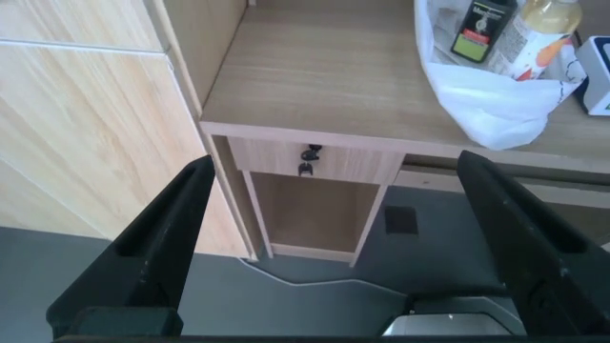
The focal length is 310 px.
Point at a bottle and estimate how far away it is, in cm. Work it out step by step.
Position in the image: (540, 28)
Edges: (513, 18), (555, 54)
Span in pixels = sqrt((555 - 513)^2 + (54 - 18)^2) = 55 px
True span: about 7.3 cm
Distance = focal length * true span / span in pixels = 310 * 7.3 / 55 = 41.1 cm
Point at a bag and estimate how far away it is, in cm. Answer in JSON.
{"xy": [498, 108], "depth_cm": 41.5}
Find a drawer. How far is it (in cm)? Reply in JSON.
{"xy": [363, 166], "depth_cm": 54.0}
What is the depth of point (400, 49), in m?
0.571
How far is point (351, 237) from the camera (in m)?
1.000
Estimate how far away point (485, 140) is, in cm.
43.3
